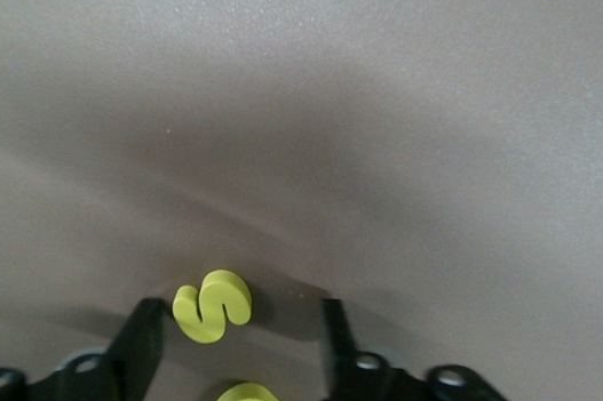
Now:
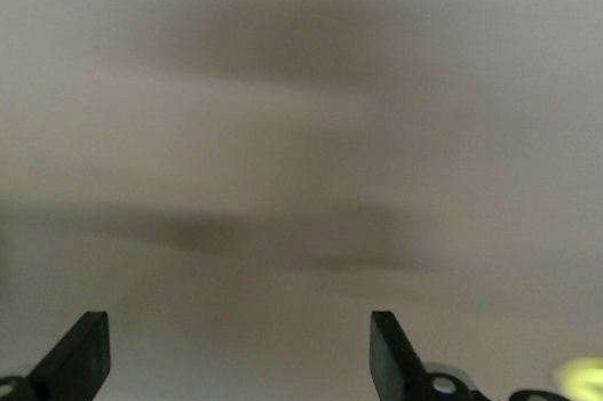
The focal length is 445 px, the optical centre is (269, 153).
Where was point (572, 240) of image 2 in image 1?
[233, 193]
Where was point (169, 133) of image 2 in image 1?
out of view
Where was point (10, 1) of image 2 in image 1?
out of view
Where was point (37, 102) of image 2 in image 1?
out of view
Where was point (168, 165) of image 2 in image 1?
out of view
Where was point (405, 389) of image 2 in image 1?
on the gripper
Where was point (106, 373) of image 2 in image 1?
on the gripper
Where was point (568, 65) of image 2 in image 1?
out of view
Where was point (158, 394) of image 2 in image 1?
out of view
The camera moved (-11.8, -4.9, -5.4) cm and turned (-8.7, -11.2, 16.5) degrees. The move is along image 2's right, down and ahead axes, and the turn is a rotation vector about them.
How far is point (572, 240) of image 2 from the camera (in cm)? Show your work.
Same point in image 1: (233, 193)
Lens distortion: small
Without the rotation = (233, 193) rotated by (8.7, 11.2, -16.5) degrees = (322, 122)
Disparity in x = 322 − 572 = -250 px
Pixels from centre = 322 − 269 = 53 px
Depth = (focal length × move right − pixels from centre × move ahead) / disparity = (445 × (-11.8) − 53 × (-5.4)) / (-250) = (-5251 − (-286.2)) / (-250) = -4964.8 / (-250) = 19.9 cm
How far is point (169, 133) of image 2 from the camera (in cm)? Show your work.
Same point in image 1: out of view, so can't triangulate
Depth ≈ 18.8 cm
